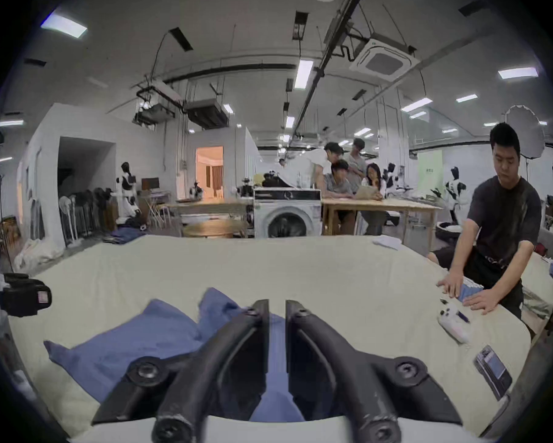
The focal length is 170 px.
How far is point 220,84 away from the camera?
5.231 meters

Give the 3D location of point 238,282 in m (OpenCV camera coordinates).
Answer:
(-0.125, 0.199, 0.540)

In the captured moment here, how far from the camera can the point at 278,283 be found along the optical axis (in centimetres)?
53.6

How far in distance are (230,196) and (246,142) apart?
220.9cm

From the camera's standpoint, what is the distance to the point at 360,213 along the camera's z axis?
253.3 cm

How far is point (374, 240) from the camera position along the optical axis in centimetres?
92.3

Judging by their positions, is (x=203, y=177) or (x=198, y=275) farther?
(x=203, y=177)

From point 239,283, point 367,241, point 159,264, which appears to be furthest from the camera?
point 367,241

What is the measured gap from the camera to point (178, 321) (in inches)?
12.60

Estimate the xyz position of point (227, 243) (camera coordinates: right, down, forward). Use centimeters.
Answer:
(-27.7, 12.2, 94.8)

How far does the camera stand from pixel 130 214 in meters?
2.857

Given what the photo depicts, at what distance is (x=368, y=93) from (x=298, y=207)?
7.854m

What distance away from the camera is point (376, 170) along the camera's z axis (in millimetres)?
2063

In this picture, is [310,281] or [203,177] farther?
[203,177]

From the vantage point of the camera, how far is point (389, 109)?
15.790ft

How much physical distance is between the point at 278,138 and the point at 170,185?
5.590 m

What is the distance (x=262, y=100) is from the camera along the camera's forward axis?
7014 millimetres

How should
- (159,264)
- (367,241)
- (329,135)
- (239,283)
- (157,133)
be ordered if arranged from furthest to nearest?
(329,135)
(157,133)
(367,241)
(159,264)
(239,283)

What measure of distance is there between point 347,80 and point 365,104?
1.160m

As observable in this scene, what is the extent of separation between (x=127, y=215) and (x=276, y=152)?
717.4 cm

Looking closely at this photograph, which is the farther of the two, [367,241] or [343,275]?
[367,241]

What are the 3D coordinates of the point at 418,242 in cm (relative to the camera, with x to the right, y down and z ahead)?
(269.7, 38.1, 257.4)

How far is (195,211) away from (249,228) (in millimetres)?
576
